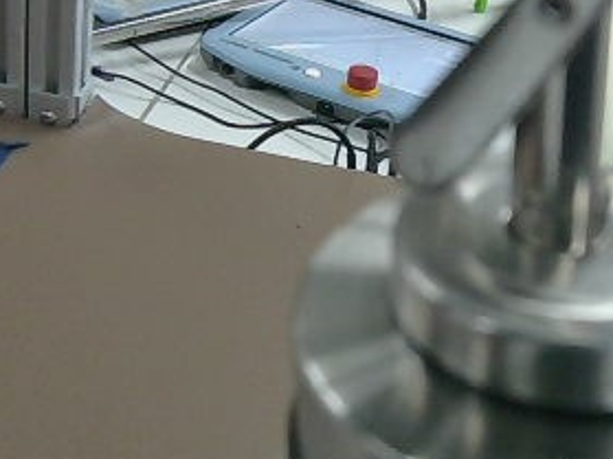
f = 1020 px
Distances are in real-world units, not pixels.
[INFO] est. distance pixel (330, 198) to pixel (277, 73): 0.326 metres
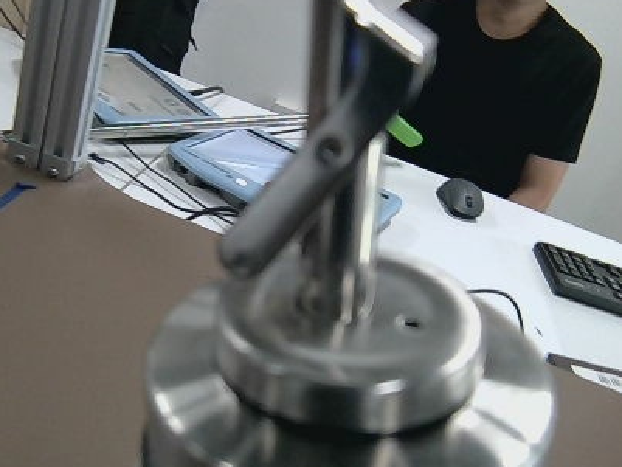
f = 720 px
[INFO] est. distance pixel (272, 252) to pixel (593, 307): 0.977 metres
